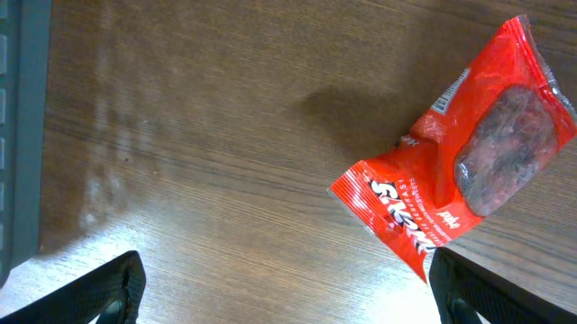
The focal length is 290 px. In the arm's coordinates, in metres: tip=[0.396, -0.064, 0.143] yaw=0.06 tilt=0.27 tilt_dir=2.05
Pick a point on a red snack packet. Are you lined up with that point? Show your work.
Red snack packet: pixel (421, 192)
Going straight down, the gripper lands at: (308, 165)
Error right in the image ≈ 0.072 m
Error up in the image ≈ 0.000 m
Image right, in the arm's axes = (cos(yaw), sin(yaw)) = (cos(0.06), sin(0.06)) = (0.998, 0.060)
Image up, in the arm's axes = (-sin(yaw), cos(yaw)) = (-0.060, 0.998)
Move = error right × image right + error up × image up = 0.072 × (0.998, 0.060) + 0.000 × (-0.060, 0.998) = (0.072, 0.004) m
New position = tip + move = (0.396, -0.064) + (0.072, 0.004) = (0.468, -0.060) m
Distance to move = √(0.072² + 0.004²) = 0.072 m
Lined up (within 0.02 m)? 0.072 ≥ 0.02, so no
